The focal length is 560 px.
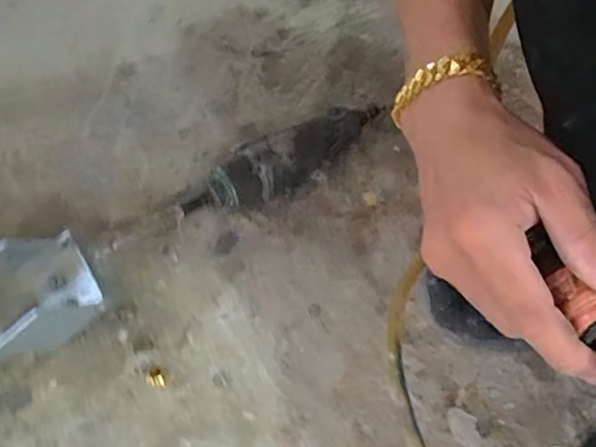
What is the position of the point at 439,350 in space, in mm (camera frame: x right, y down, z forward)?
(116, 103, 456)

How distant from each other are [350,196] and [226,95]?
0.633 feet

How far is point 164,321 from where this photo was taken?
0.46 metres

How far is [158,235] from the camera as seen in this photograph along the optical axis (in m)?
0.50

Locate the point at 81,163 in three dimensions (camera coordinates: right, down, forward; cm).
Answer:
(-21.8, -6.1, 56.8)

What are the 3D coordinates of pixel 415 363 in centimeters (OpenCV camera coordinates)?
(9.5, 11.2, 44.9)

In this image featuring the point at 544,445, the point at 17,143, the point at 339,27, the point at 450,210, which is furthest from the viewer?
the point at 339,27

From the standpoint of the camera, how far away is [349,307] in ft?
1.56

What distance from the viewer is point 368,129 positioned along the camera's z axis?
0.58 metres

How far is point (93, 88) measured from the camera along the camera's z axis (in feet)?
2.03

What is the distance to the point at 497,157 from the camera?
23.8 cm

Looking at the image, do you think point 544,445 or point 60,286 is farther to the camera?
point 60,286

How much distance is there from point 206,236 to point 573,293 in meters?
0.35

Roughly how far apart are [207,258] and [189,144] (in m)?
0.14

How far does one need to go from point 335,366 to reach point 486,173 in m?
0.25

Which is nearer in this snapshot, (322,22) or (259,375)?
(259,375)

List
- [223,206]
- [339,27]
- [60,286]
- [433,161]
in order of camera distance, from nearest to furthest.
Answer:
[433,161], [60,286], [223,206], [339,27]

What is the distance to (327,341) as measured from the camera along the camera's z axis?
1.497ft

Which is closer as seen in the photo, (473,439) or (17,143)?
(473,439)

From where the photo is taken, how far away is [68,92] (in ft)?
2.01

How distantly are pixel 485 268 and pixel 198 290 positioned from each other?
0.31 meters

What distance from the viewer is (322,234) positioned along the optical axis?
0.52 meters

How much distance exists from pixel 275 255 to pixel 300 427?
15.2cm
